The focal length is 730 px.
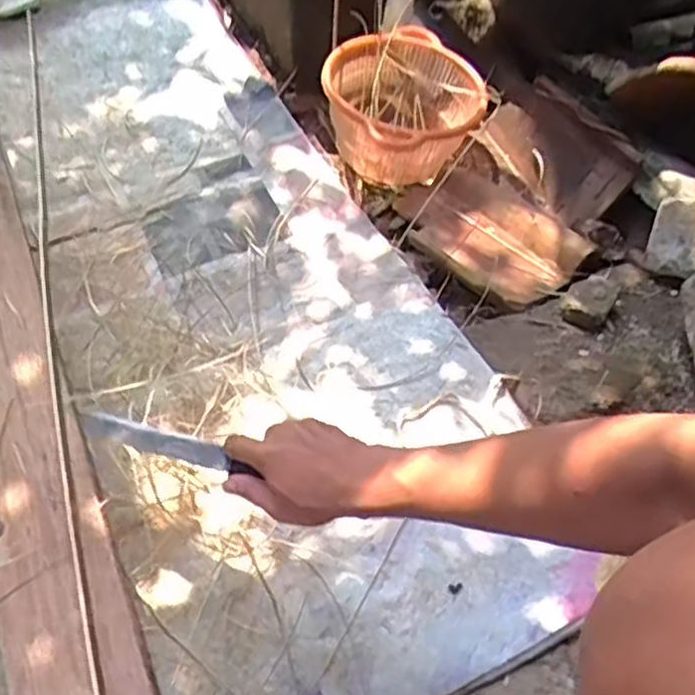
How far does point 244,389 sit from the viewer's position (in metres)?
0.892

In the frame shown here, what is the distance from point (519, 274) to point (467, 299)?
9.7cm

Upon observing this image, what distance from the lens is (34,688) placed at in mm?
585

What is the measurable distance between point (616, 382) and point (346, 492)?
47.2cm

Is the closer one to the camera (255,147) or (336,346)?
(336,346)

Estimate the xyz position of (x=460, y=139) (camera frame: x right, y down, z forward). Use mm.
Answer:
(179, -329, 1165)

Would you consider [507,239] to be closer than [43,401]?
No

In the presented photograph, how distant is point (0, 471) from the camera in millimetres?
729

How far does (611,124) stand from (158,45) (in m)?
0.871

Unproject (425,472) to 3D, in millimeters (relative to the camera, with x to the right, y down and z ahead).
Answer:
(55, 87, 513)

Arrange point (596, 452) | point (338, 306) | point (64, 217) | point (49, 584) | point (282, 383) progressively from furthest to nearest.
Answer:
1. point (64, 217)
2. point (338, 306)
3. point (282, 383)
4. point (49, 584)
5. point (596, 452)

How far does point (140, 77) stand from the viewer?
136.7 centimetres

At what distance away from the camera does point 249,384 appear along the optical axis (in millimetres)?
892

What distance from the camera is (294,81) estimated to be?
4.268 ft

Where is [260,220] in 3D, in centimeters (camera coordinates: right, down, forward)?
(-13.7, -20.0, 115.4)

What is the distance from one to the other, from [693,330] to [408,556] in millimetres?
444

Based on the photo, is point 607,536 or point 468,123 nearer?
point 607,536

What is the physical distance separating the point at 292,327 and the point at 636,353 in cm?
44.8

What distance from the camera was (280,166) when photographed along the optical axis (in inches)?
48.72

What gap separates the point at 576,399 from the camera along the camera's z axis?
873mm

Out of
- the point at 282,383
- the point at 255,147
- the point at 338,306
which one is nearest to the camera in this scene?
the point at 282,383

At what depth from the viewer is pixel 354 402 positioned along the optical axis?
88.7cm

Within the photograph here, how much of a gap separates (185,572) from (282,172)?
27.87 inches
